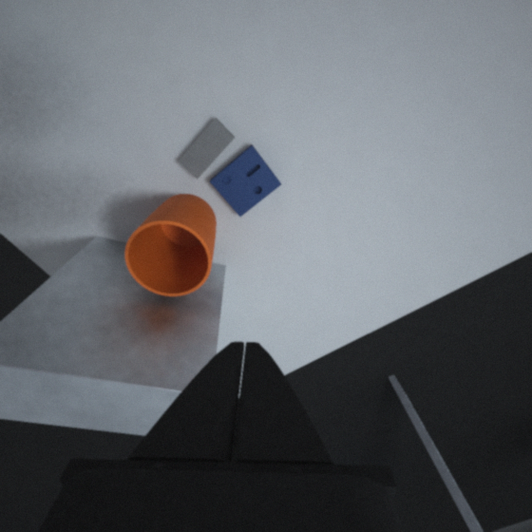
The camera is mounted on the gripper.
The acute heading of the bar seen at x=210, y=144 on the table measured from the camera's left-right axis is 44°.
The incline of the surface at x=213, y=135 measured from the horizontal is 0°.
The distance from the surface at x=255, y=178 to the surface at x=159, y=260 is 6.2 inches.
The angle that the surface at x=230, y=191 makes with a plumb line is 90°.
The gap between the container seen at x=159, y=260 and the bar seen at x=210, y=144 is 0.9 inches.
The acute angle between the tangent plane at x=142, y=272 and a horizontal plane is 89°.
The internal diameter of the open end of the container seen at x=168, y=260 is 3.2 inches.
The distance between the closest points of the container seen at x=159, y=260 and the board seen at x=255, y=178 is 0.9 inches.
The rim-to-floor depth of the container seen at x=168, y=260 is 4.6 inches.
